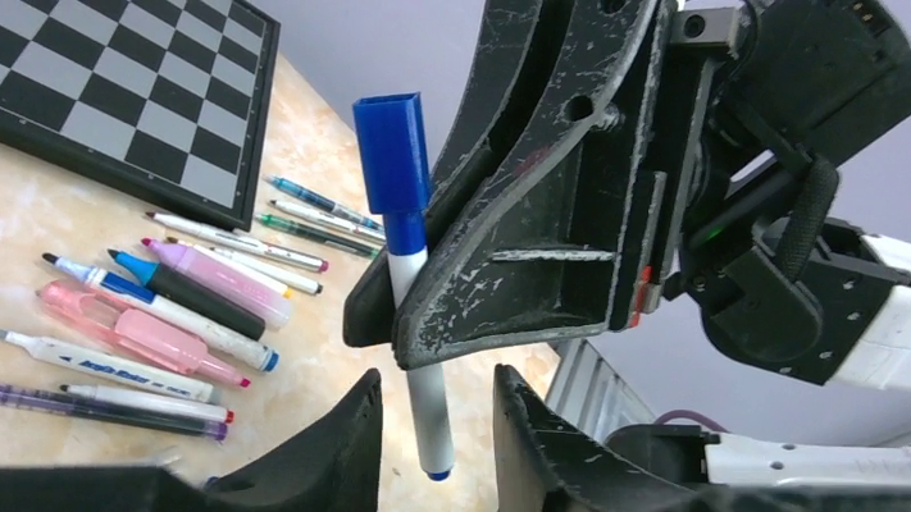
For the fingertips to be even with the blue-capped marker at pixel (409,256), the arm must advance 0.7 centimeters.
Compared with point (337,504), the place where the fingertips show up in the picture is higher.
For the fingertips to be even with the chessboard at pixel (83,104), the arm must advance 24.8 centimeters.
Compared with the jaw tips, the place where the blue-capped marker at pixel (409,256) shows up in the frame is higher.
